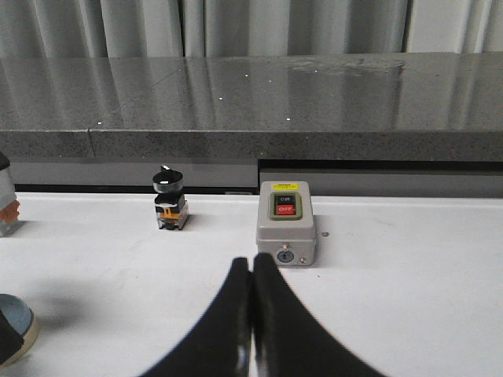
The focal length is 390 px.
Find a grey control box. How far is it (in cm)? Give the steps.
Location: (285, 223)
Edge pixels: (257, 223), (313, 223)
Span in pixels = 313 - 257 = 56 px
True span ≈ 5.5 cm
Distance from the camera = focal length * true span / span in pixels = 390 * 5.5 / 56 = 38.3 cm
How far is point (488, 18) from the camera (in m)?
0.93
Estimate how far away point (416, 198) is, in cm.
51.4
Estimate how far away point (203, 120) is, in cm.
53.6
